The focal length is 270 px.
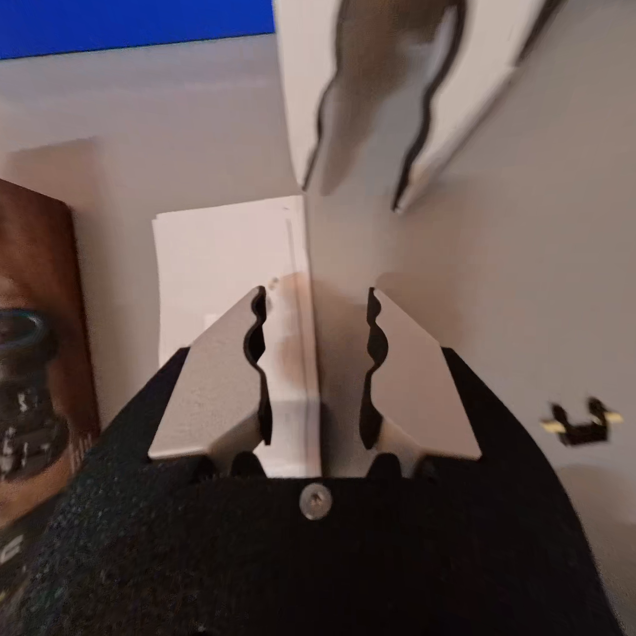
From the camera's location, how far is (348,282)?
176 mm

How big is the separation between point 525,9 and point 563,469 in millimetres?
227

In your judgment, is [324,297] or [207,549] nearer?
[207,549]

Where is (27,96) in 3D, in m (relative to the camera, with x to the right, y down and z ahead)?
(-0.210, -0.160, 0.193)

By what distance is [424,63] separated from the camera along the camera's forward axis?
6.55 inches

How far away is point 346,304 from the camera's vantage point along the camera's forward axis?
0.581 ft

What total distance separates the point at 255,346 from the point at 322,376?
3.41 inches

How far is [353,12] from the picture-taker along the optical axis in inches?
6.66

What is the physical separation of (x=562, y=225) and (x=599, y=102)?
7.3 centimetres

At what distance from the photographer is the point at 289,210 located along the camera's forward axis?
17.7 centimetres

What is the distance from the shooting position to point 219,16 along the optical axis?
0.16 m

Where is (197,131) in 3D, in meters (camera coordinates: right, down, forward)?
(-0.082, -0.127, 0.182)

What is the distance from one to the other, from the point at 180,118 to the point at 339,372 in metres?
0.20

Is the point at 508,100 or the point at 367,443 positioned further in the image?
the point at 508,100

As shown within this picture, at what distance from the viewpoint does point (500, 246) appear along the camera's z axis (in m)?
0.17

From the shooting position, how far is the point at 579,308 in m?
0.16

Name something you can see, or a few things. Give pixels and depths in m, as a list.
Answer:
- white instruction booklet (227, 268): 0.183 m

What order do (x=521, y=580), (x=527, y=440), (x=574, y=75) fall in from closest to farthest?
(x=521, y=580), (x=527, y=440), (x=574, y=75)
